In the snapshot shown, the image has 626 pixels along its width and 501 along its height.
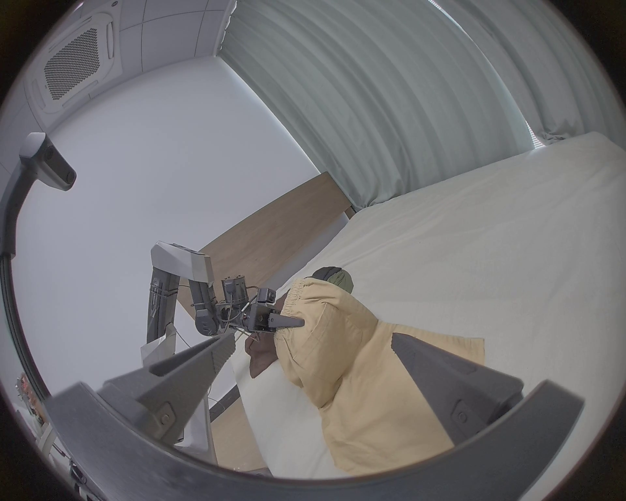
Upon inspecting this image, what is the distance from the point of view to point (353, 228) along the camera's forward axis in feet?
3.824

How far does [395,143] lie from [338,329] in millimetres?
1233

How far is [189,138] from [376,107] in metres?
1.361

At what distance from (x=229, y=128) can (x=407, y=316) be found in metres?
1.662

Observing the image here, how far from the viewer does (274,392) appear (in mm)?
363

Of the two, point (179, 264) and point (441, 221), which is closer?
point (179, 264)

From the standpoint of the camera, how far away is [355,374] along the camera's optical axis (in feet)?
0.863

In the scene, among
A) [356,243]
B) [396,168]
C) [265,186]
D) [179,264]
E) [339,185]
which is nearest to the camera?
[179,264]

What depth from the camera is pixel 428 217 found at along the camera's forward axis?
0.634m

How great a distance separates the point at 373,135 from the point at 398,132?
17.8cm

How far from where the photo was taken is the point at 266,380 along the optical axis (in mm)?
422

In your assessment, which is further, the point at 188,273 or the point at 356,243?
the point at 356,243

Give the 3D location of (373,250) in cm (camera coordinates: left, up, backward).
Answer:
(-26.3, 0.6, -70.1)

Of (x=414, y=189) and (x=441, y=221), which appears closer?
(x=441, y=221)

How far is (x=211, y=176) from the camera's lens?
101.8 centimetres

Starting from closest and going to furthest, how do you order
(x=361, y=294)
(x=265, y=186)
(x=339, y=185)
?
(x=361, y=294)
(x=265, y=186)
(x=339, y=185)

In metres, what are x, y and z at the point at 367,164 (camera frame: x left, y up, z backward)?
(-0.429, 0.667, -1.183)

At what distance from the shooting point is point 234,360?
0.616 metres

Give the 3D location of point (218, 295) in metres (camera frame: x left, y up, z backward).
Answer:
(0.539, -0.256, -0.885)

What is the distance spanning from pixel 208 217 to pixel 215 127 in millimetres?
788

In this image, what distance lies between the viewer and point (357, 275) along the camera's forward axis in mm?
630

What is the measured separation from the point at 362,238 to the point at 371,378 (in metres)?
0.736

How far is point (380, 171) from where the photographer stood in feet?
3.794
